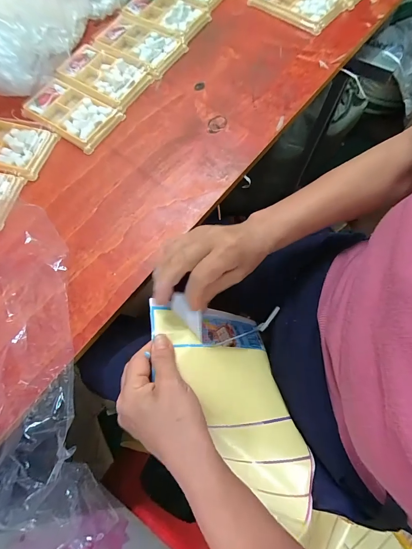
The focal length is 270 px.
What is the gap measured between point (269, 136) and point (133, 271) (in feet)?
0.82

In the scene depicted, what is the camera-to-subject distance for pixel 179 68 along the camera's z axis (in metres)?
0.41

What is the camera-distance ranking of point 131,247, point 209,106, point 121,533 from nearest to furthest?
point 131,247 → point 209,106 → point 121,533

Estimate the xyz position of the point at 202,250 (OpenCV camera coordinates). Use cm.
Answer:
(-0.4, -2.2, 25.3)

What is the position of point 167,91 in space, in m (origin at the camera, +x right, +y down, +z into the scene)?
(-0.056, -0.269, 0.404)

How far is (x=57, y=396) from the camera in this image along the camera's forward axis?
282 mm

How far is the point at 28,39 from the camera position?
0.37 metres

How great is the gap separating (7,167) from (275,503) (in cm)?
52.2

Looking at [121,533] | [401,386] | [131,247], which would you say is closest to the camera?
[401,386]

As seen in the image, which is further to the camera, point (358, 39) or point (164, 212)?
point (358, 39)

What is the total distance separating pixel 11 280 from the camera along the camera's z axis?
1.036 ft

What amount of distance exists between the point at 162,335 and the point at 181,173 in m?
0.21

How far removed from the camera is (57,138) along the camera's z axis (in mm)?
385

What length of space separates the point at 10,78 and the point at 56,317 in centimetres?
34.1

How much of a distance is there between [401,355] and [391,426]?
0.04 metres

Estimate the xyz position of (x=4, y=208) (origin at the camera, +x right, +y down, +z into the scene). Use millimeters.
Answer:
(-257, -84, 350)

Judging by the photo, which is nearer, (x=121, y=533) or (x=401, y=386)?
(x=401, y=386)

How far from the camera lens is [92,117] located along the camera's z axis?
1.240ft

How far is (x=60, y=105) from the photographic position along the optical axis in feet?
1.29

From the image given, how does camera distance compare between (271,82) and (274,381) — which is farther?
(271,82)

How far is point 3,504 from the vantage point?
9.87 inches

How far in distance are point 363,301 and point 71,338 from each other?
291 mm

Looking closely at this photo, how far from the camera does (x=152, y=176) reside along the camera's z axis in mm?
361
